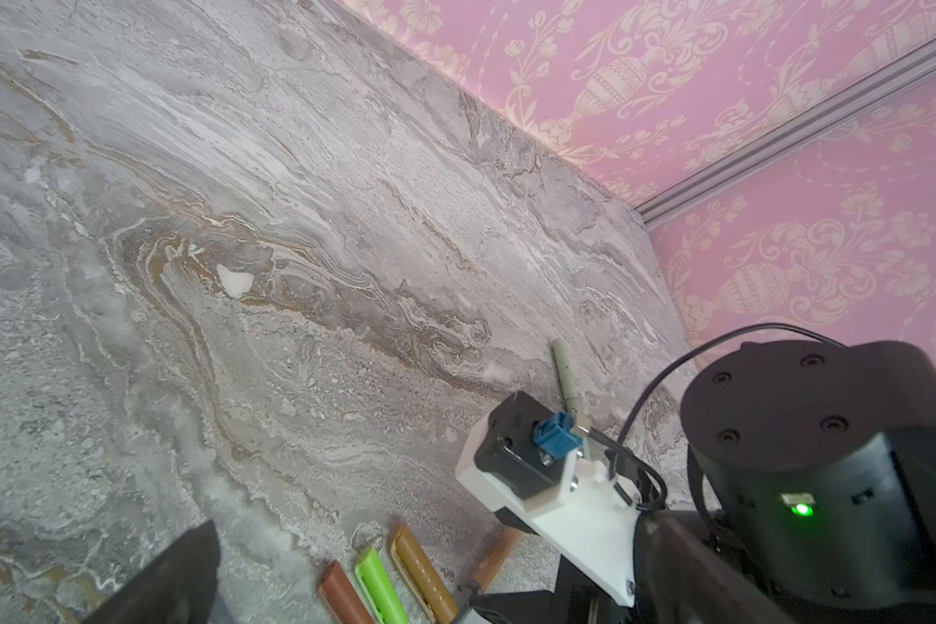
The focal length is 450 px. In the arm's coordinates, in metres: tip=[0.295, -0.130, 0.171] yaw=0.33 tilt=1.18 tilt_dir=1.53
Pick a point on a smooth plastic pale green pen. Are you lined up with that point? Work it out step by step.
Smooth plastic pale green pen: at (370, 574)
Going straight down, the gripper lands at: (195, 574)
Offset right in the picture ≈ 0.085 m
Offset up in the picture ≈ 0.002 m
Picture right, in the arm's axes = (cos(yaw), sin(yaw)) = (cos(0.33), sin(0.33)) = (0.946, 0.324)
Picture up, in the arm's axes = (-sin(yaw), cos(yaw)) = (-0.324, 0.946)
Move = offset right * picture right + offset up * picture up = 0.085 * (0.946, 0.324) + 0.002 * (-0.324, 0.946) = (0.080, 0.029) m
Goal = tip + move = (0.295, -0.130) + (0.080, 0.029) = (0.375, -0.101) m
Length of the move = sqrt(0.080^2 + 0.029^2) = 0.085 m
Lined up (within 0.02 m)? 0.085 >= 0.02, so no
